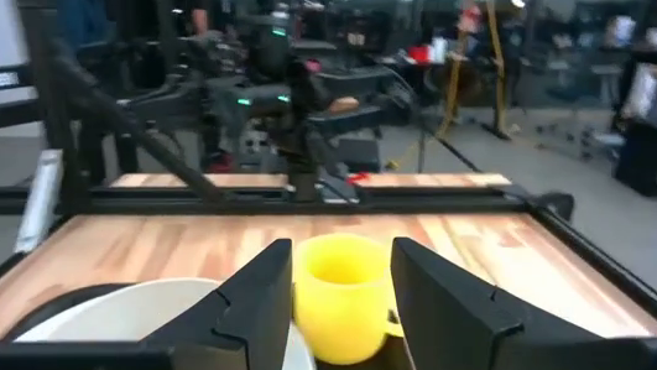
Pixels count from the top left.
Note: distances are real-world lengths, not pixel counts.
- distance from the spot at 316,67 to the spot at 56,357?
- around 57.5cm
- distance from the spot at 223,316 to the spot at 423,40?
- around 466.4cm
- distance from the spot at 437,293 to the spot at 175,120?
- around 47.4cm
